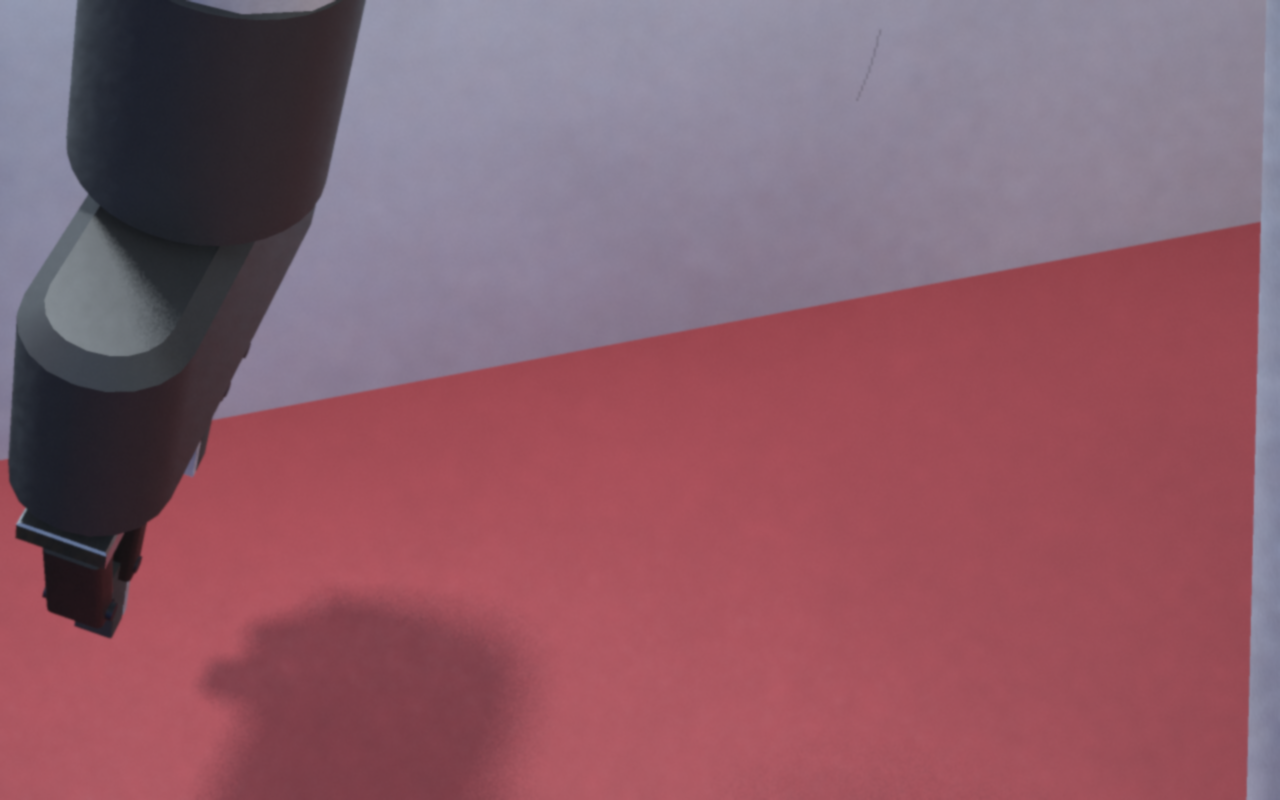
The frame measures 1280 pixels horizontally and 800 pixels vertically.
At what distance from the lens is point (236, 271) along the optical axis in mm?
412

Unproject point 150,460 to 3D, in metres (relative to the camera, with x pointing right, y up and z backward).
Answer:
(-0.101, -0.013, -0.407)

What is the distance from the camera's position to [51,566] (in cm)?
44.5

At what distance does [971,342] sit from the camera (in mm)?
699

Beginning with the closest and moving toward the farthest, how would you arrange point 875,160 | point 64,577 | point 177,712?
point 64,577 → point 177,712 → point 875,160

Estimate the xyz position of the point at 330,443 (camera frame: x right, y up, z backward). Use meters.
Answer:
(-0.106, -0.015, -0.671)

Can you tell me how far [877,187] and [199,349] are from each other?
340 mm

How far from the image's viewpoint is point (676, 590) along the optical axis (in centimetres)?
61.8

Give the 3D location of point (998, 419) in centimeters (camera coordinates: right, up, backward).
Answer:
(12.2, -0.7, -67.0)

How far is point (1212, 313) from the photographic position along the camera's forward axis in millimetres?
706

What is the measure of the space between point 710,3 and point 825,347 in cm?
14.1

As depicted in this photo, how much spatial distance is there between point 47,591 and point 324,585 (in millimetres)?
171

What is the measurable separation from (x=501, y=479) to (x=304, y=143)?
274 mm

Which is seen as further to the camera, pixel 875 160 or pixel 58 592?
pixel 875 160

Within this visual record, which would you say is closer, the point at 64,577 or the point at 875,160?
the point at 64,577

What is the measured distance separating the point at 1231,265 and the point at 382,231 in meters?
0.313

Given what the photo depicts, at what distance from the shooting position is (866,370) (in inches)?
27.15

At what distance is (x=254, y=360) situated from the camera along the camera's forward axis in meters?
0.669

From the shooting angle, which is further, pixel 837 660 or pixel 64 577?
pixel 837 660

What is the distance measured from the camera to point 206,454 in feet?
2.196

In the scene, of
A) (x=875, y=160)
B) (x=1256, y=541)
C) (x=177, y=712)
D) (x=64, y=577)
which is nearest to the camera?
(x=1256, y=541)

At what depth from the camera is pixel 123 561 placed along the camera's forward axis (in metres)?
0.475

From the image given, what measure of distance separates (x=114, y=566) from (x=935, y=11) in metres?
0.325
